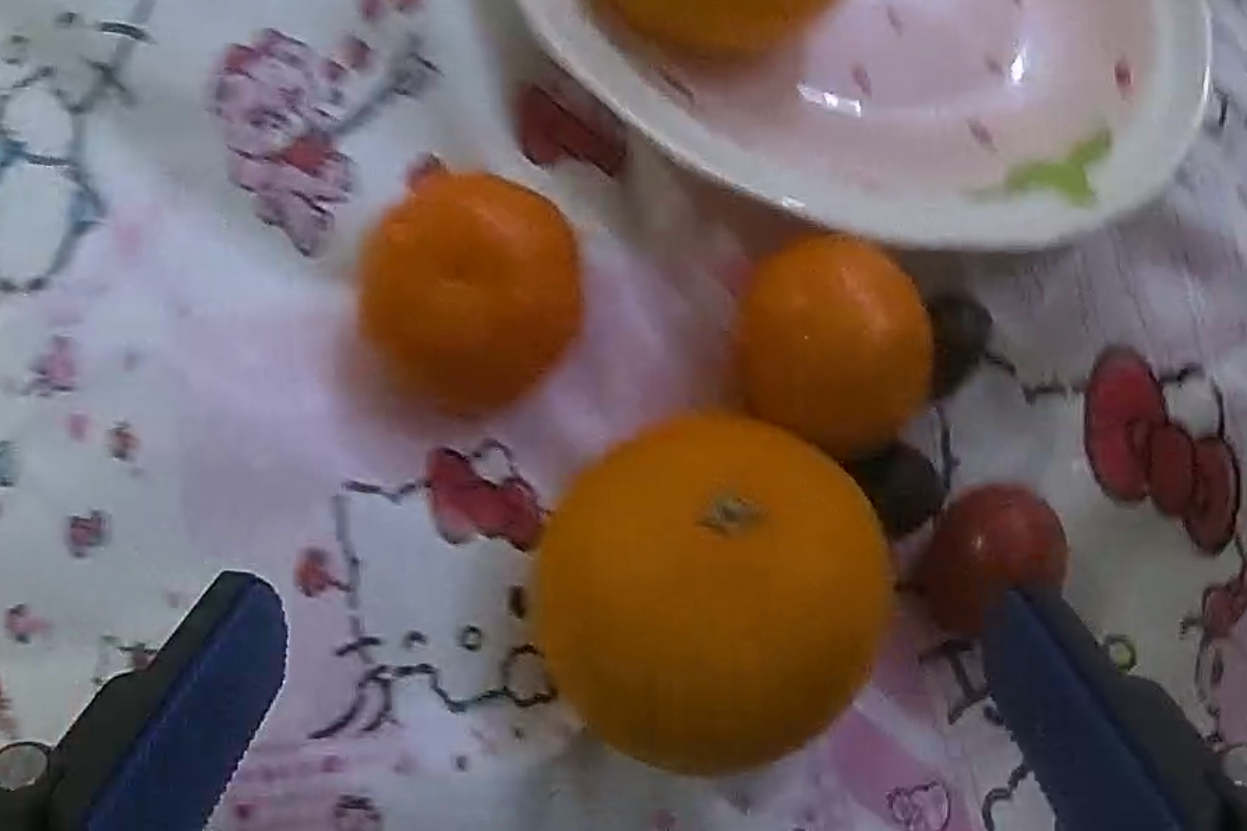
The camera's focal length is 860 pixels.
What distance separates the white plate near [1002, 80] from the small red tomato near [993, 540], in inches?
approx. 4.9 in

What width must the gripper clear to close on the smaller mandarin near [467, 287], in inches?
approx. 1.7 in

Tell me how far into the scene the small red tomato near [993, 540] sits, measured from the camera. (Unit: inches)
approx. 6.2 in

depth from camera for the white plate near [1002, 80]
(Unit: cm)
approx. 20.9 cm

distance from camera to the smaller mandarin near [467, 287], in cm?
approx. 14.5 cm

